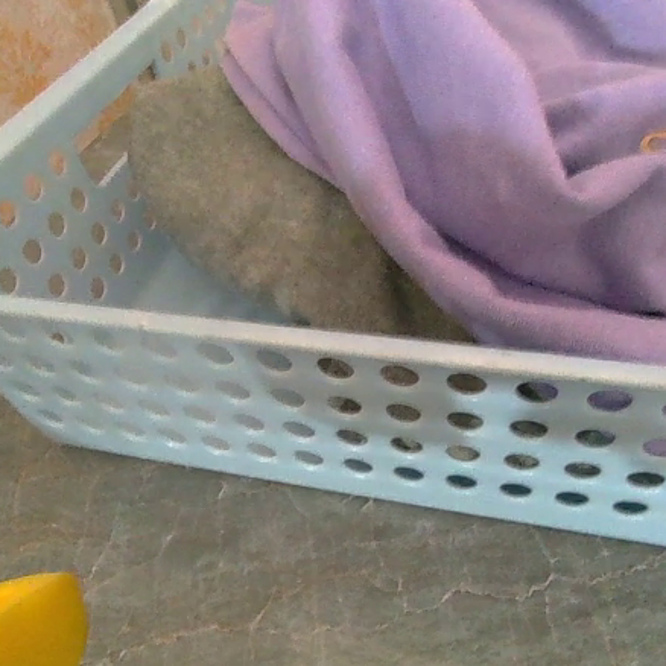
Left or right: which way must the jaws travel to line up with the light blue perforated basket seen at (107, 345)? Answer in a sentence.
In the photo, the light blue perforated basket seen at (107, 345) is found to the left of the gripper.
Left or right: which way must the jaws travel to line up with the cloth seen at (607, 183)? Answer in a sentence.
In the photo, the cloth seen at (607, 183) is found to the right of the gripper.
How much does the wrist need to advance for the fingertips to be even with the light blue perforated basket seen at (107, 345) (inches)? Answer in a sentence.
The gripper's remaining advance to be level with the light blue perforated basket seen at (107, 345) is 2.3 inches.
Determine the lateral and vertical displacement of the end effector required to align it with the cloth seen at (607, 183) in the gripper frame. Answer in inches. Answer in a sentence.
The alignment correction needed for the cloth seen at (607, 183) in the end effector's frame is 1.7 inches right and 2.1 inches up.
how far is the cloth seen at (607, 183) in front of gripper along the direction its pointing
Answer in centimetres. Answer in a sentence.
Along where the gripper points, the separation between its tips and the cloth seen at (607, 183) is 5.0 centimetres.
